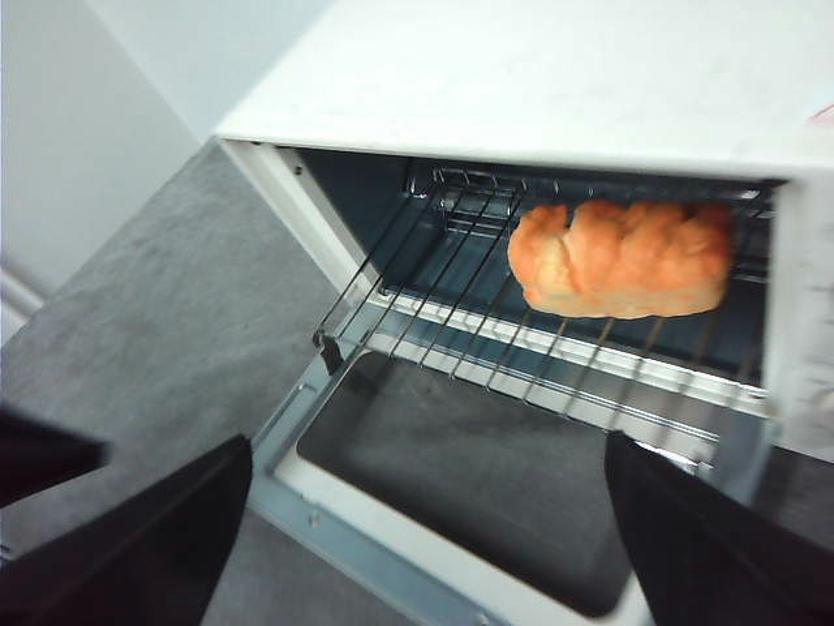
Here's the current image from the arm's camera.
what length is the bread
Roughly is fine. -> roughly 0.11 m
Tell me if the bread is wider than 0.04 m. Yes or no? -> yes
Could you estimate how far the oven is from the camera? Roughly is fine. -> roughly 0.23 m
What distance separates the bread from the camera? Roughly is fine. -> roughly 0.27 m
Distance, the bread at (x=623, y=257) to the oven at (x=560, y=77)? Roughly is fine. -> roughly 0.09 m
